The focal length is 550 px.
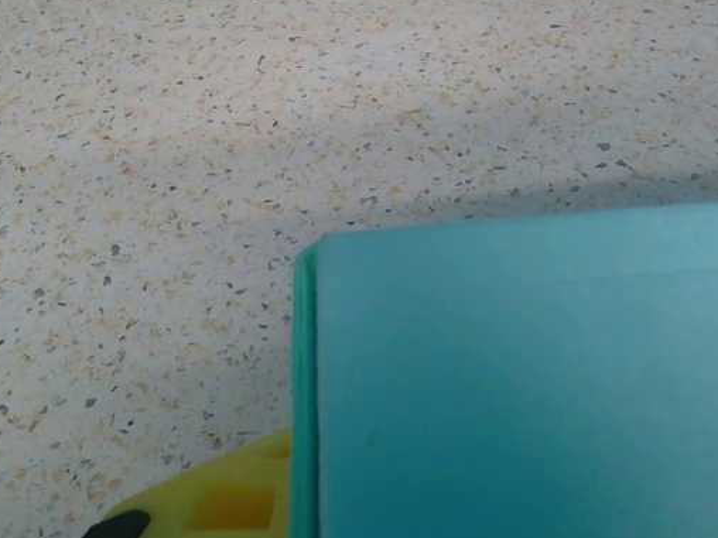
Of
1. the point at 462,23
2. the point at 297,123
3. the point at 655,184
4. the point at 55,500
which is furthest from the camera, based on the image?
the point at 462,23

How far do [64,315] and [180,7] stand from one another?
0.535ft

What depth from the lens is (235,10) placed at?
249 mm

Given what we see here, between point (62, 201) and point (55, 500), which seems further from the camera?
point (62, 201)

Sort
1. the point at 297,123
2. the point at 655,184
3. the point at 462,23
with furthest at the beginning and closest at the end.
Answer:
the point at 462,23
the point at 297,123
the point at 655,184

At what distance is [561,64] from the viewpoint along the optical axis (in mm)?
215

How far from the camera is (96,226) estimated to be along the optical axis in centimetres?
18.5

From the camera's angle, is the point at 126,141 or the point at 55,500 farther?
the point at 126,141

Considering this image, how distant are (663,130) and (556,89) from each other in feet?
0.131

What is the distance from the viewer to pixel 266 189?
18.9cm

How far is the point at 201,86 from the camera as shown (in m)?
0.221

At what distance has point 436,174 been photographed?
0.189m

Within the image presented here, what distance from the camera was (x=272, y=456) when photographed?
0.077m

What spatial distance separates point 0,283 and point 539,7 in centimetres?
23.5

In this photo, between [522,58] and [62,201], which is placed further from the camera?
[522,58]

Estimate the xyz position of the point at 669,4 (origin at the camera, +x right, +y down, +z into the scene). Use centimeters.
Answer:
(13.1, -11.1, 23.1)

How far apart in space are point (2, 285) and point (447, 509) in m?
0.178

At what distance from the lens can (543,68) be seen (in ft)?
0.703

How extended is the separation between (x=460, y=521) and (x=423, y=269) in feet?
0.073

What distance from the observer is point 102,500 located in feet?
0.453

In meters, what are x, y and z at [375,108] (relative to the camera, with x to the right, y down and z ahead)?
(0.006, -0.061, 0.208)

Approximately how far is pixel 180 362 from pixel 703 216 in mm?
138

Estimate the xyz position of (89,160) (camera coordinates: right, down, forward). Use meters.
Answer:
(-0.102, -0.041, 0.203)
